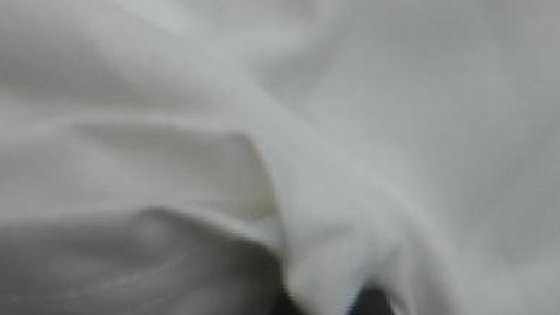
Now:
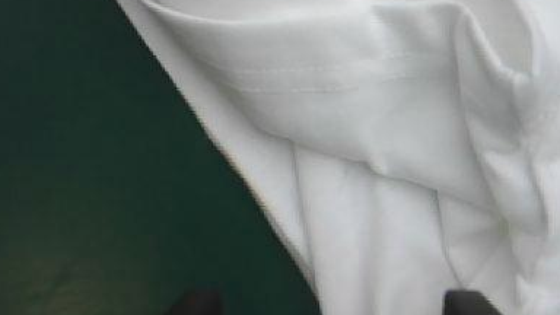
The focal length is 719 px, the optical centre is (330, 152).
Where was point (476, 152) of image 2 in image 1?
out of view
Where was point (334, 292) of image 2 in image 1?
out of view
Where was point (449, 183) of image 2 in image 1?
out of view
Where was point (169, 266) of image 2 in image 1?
out of view
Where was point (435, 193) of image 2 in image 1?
out of view
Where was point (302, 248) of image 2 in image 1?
out of view
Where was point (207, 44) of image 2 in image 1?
out of view
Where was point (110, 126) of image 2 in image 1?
out of view
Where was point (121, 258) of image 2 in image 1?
out of view
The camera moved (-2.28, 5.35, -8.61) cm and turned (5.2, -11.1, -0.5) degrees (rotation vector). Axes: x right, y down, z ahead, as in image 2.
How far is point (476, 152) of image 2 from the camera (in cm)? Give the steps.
Match in image 1: out of view, so can't triangulate
Depth by eye ~ 18.9 cm
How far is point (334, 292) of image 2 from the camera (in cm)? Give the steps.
Match in image 1: out of view, so can't triangulate
Depth by eye ~ 20.8 cm
